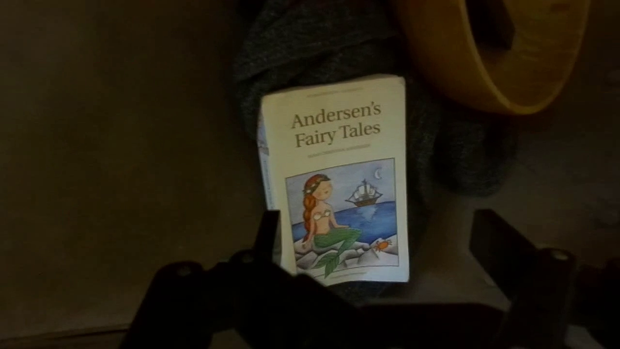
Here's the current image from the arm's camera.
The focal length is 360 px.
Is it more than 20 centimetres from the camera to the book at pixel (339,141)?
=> Yes
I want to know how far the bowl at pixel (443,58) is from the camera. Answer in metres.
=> Looks like 0.300 metres.
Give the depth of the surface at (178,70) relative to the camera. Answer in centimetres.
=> It's about 28.3 centimetres away.
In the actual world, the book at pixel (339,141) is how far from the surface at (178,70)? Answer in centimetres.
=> About 14.4 centimetres, straight-line.
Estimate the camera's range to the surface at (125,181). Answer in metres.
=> It's about 0.266 metres away.
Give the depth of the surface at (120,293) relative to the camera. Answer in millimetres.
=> About 270 millimetres from the camera.
